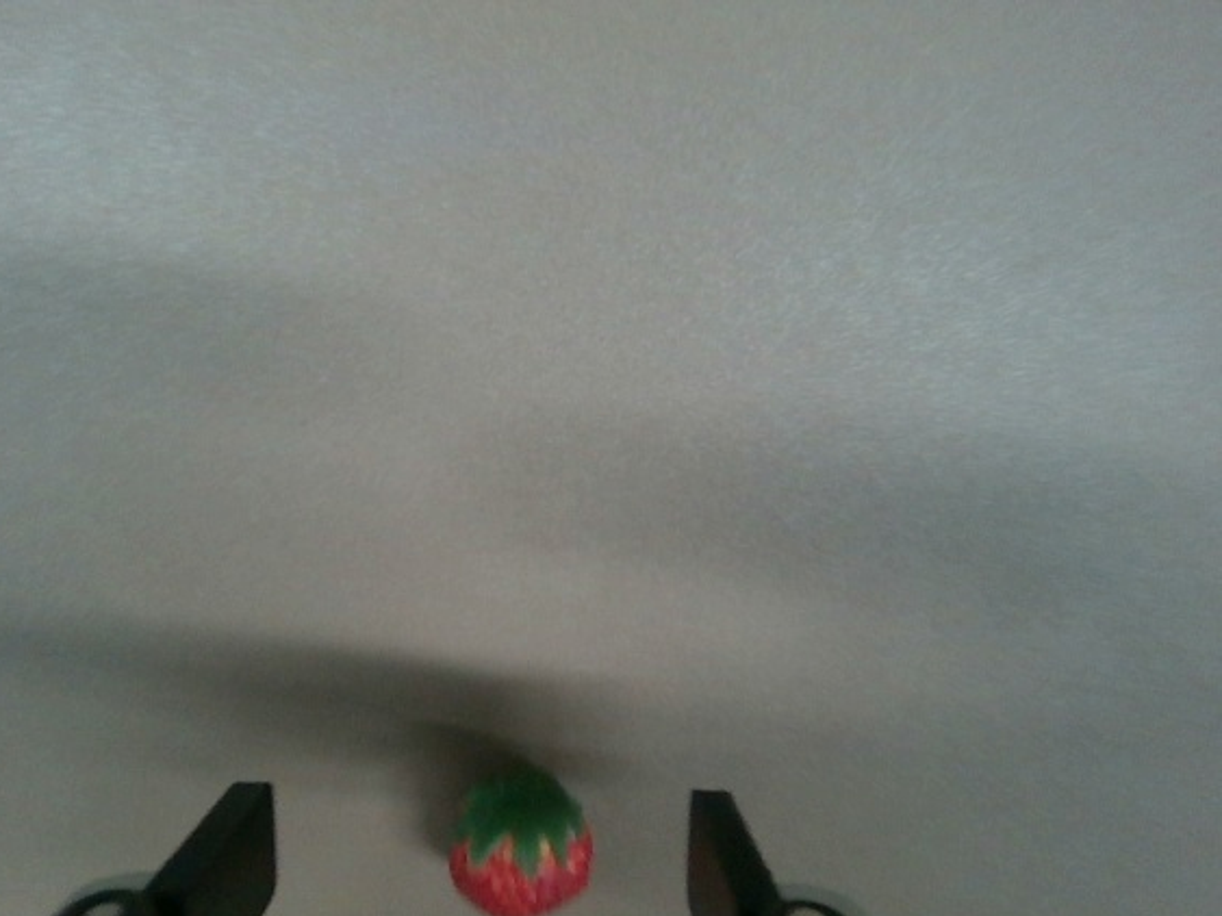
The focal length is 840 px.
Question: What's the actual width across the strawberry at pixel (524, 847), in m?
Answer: around 0.030 meters

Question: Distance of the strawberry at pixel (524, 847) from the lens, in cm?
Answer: around 17.1 centimeters

